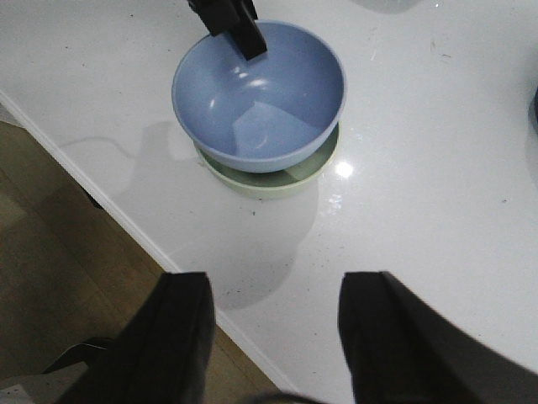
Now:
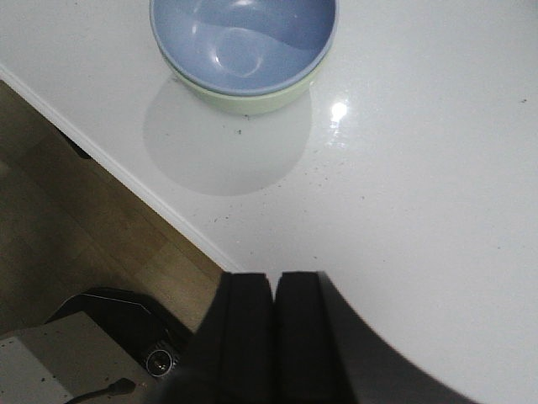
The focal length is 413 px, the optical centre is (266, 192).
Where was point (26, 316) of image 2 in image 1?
[25, 362]
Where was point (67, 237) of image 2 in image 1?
[73, 284]
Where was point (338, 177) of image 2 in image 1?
[339, 259]
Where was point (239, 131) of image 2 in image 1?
[253, 213]
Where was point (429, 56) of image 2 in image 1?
[423, 154]
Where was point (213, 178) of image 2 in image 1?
[227, 253]
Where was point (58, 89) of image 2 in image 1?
[97, 166]
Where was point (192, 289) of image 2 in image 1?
hidden
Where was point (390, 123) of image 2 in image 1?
[387, 212]
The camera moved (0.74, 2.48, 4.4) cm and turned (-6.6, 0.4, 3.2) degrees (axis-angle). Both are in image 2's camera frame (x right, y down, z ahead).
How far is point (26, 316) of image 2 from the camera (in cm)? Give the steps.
Match in image 1: (25, 362)
Lens distortion: small
Without the rotation = (25, 362) rotated by (6.6, -0.4, -3.2) degrees = (39, 322)
Parallax in x = 39 - 26 = 13 px
Pixels from centre = 39 - 266 = -227 px
Depth = (focal length * move right - pixels from centre * move ahead) / parallax = (413 * 0.74 - (-227) * 4.4) / 13 = (305.62 - (-998.8)) / 13 = 1304.42 / 13 = 100.3 cm
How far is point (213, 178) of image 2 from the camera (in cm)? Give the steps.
Match in image 1: (227, 253)
Lens distortion: small
Without the rotation = (227, 253) rotated by (6.6, -0.4, -3.2) degrees = (227, 207)
Parallax in y = 207 - 178 = 29 px
Pixels from centre = 207 - 192 = 15 px
Depth = (focal length * move down - pixels from centre * move ahead) / parallax = (413 * 2.48 - 15 * 4.4) / 29 = (1024.24 - 66) / 29 = 958.24 / 29 = 33.0 cm
